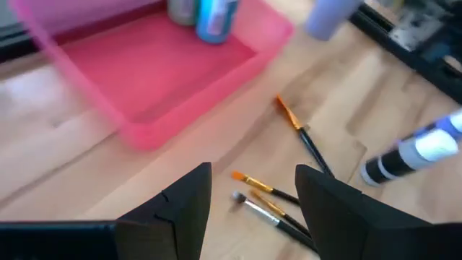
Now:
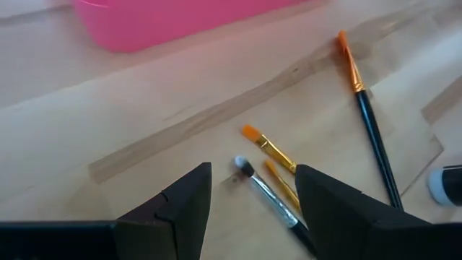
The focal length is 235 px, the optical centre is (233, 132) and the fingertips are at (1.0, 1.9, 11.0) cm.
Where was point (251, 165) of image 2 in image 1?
[243, 195]
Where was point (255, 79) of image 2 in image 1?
[232, 141]
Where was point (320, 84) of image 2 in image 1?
[272, 131]
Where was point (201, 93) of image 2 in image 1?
[202, 160]
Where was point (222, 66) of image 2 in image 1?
[210, 138]
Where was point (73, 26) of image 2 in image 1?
[120, 143]
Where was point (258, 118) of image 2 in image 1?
[240, 165]
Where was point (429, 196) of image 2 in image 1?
[364, 183]
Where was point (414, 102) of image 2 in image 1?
[338, 123]
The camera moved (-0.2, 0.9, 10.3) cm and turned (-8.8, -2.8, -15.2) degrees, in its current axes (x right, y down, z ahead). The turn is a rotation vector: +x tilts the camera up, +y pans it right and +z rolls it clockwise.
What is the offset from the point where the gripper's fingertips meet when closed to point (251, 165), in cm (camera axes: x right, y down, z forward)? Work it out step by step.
In image 1: (243, 195)
Lens distortion: small
With the camera's turn undone = (243, 195) rotated by (8.8, 2.8, 15.2) degrees = (242, 160)
Disparity in x = 242 − 251 = -9 px, too small to triangulate
Depth by eye ≈ 15.1 cm
Right of the camera = (x − centre x) × depth ÷ focal length = (251 − 233) × 15.1 ÷ 235 = 1.2 cm
Down from the camera = (y − centre y) × depth ÷ focal length = (165 − 132) × 15.1 ÷ 235 = 2.1 cm
Offset = (right, down, depth) − fingertips = (1.2, 2.1, 15.1) − (1.0, 1.9, 11.0) = (0.2, 0.2, 4.1) cm
Between the fingers? no
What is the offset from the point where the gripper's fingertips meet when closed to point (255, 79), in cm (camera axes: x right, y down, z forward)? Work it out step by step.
In image 1: (232, 141)
Lens distortion: small
With the camera's turn undone = (232, 141) rotated by (8.8, 2.8, 15.2) degrees = (246, 106)
Disparity in y = 106 − 79 = 27 px
Pixels from centre = 106 − 132 = -26 px
Depth = (focal length × move down − pixels from centre × move ahead) ÷ disparity = (235 × 0.9 − (-26) × 10.3) ÷ 27 = (211.5 − (-267.8)) ÷ 27 = 479.3 ÷ 27 = 17.8 cm
Right of the camera = (x − centre x) × depth ÷ focal length = (255 − 233) × 17.8 ÷ 235 = 1.7 cm
Down from the camera = (y − centre y) × depth ÷ focal length = (79 − 132) × 17.8 ÷ 235 = -4.0 cm
Offset = (right, down, depth) − fingertips = (1.7, -4.0, 17.8) − (1.0, 1.9, 11.0) = (0.7, -5.9, 6.8) cm
Between the fingers? no
